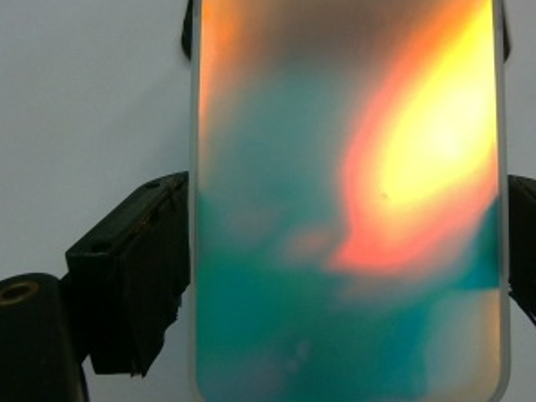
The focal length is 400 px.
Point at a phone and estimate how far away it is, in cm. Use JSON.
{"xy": [347, 184], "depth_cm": 8.2}
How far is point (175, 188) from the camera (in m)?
0.084
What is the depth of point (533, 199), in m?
0.080
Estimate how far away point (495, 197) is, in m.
0.083
